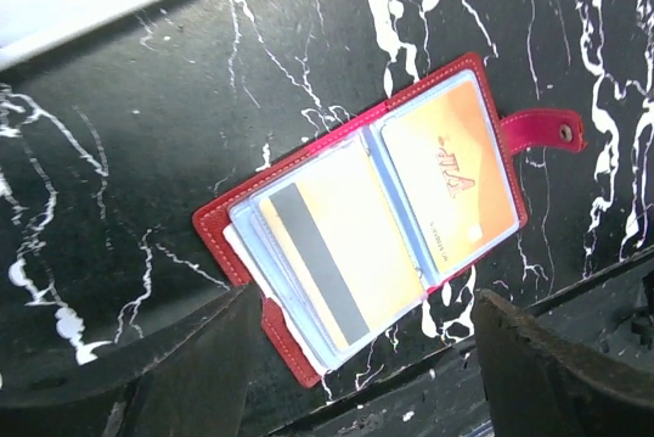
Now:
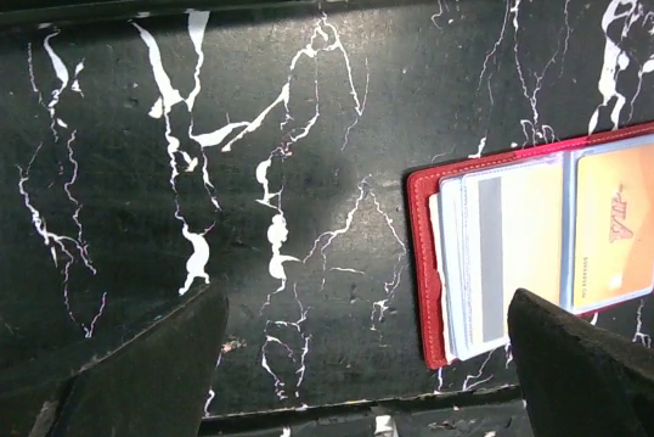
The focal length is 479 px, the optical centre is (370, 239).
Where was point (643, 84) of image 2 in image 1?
[430, 24]
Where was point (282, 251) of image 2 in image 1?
[85, 340]
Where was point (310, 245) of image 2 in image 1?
[115, 323]
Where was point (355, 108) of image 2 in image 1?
[96, 171]
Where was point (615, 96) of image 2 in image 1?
[403, 48]
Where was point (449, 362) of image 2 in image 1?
[323, 374]
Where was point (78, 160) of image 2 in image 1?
out of view
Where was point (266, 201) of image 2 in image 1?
[39, 300]
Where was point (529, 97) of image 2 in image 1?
[300, 85]
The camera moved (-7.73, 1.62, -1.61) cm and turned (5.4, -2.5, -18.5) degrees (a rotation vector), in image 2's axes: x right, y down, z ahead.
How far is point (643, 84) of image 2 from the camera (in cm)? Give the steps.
Same point in image 1: (430, 24)
Lens distortion: small
With the camera's turn undone = (430, 24) rotated by (-5.4, 2.5, 18.5) degrees = (505, 106)
Disparity in x = 505 - 643 = -138 px
Pixels from centre = 505 - 370 = 135 px
Depth = (focal length × move right - pixels from centre × move ahead) / disparity = (479 × (-7.73) - 135 × (-1.61)) / (-138) = (-3702.67 - (-217.35)) / (-138) = -3485.32 / (-138) = 25.3 cm
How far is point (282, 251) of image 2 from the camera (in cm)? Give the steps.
Same point in image 1: (85, 340)
Lens distortion: small
With the camera's turn undone = (85, 340) rotated by (-5.4, 2.5, 18.5) degrees = (84, 292)
Disparity in x = 84 - 282 = -198 px
Pixels from centre = 84 - 370 = -286 px
Depth = (focal length × move right - pixels from centre × move ahead) / disparity = (479 × (-7.73) - (-286) × (-1.61)) / (-198) = (-3702.67 - 460.46) / (-198) = -4163.13 / (-198) = 21.0 cm
